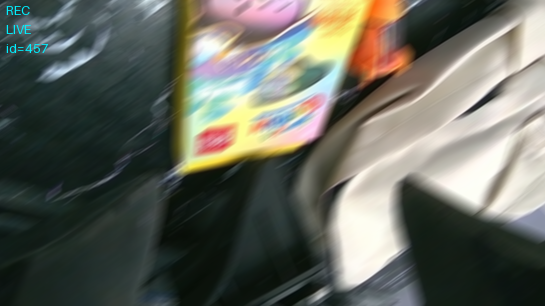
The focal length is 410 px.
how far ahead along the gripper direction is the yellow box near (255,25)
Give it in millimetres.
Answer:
~73 millimetres.
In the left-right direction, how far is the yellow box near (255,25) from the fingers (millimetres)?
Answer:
10 millimetres left.
